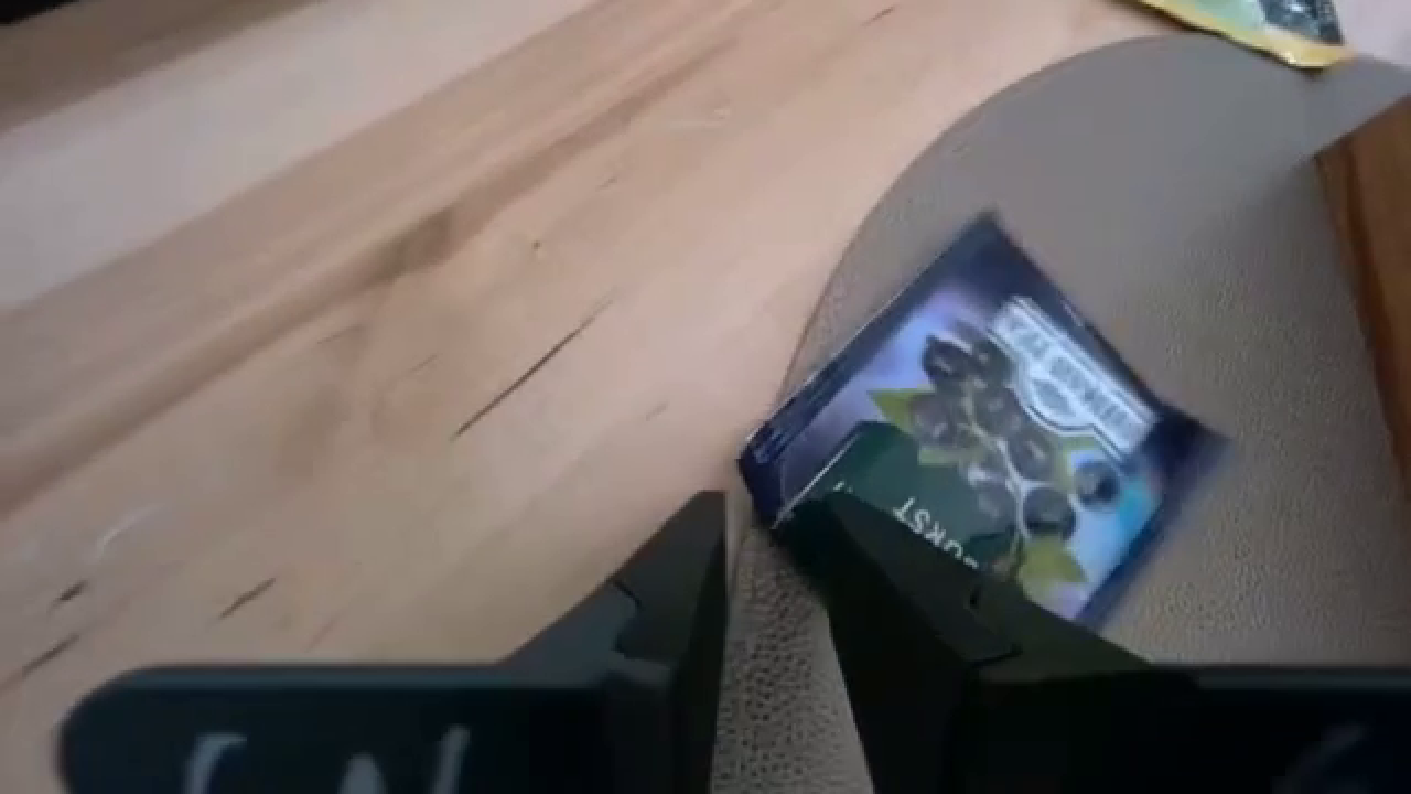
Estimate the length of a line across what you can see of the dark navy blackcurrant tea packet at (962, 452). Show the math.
Physical size ~ 6.3 cm
Edge pixels: (850, 342), (1111, 598)
Size in the image = sqrt((1111 - 850)**2 + (598 - 342)**2) = 366 px
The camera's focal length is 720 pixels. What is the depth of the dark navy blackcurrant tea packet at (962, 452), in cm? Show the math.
Depth = focal length * physical size / size in the image = 720 * 6.3 / 366 = 12.4 cm
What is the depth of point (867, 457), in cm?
11.6
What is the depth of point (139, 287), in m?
0.099
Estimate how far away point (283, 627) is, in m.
0.091
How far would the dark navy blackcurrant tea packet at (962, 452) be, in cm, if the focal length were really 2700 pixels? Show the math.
Depth = focal length * physical size / size in the image = 2700 * 6.3 / 366 = 46.5 cm
